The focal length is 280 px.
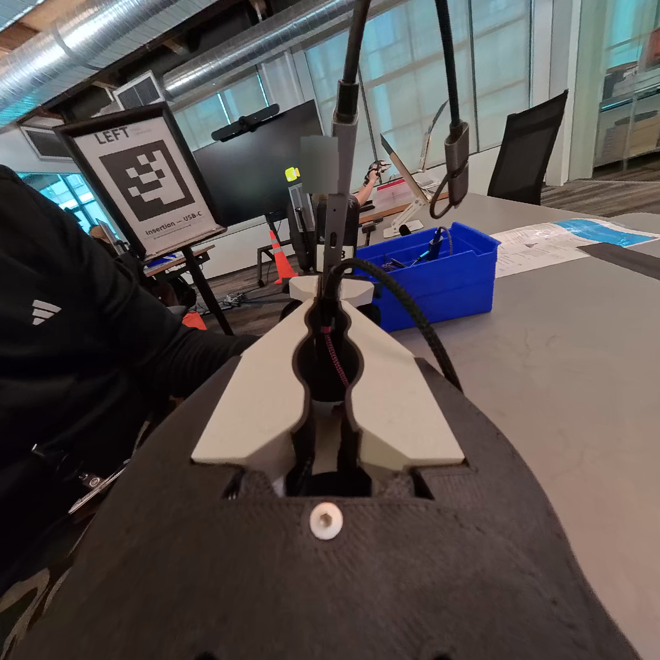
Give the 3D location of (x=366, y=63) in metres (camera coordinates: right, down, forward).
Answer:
(0.536, -3.910, 4.056)

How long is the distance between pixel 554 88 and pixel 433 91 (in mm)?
1587

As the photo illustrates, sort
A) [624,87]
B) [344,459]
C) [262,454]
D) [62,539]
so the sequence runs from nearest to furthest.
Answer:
[262,454] < [344,459] < [62,539] < [624,87]

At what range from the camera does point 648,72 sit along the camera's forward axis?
132.61 inches

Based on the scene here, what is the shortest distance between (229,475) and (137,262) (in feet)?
7.96

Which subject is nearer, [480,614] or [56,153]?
[480,614]

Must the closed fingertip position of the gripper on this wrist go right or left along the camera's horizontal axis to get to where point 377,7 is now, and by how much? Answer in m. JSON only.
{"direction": "right", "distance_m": 0.647}

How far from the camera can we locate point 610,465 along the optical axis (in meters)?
0.19

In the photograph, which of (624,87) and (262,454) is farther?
(624,87)

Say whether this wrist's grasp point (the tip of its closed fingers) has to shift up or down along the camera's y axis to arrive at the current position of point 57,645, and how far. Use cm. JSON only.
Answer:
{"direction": "down", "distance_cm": 5.9}

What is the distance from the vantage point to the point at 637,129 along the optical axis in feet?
11.46

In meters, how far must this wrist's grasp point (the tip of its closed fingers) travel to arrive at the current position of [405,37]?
5.62

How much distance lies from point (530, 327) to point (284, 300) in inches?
119.65

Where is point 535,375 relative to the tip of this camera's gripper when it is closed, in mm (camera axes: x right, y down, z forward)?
(210, 61, 131)

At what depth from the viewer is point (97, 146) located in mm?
641

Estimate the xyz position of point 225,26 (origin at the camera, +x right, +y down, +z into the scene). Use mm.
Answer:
(-1397, -4061, 3707)

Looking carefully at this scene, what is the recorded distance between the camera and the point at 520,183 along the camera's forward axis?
134.3cm

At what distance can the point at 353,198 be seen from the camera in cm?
27.1

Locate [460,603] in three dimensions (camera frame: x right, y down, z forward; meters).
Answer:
(0.019, 0.040, 0.041)

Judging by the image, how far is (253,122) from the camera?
127.49 inches

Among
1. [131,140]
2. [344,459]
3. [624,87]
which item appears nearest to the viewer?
[344,459]

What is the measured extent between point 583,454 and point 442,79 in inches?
218.33

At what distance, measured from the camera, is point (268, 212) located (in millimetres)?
3784

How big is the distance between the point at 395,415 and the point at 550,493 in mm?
198

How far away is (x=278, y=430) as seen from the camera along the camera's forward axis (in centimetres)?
6.9

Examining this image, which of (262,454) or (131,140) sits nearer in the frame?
(262,454)

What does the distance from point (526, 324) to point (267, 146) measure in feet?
12.94
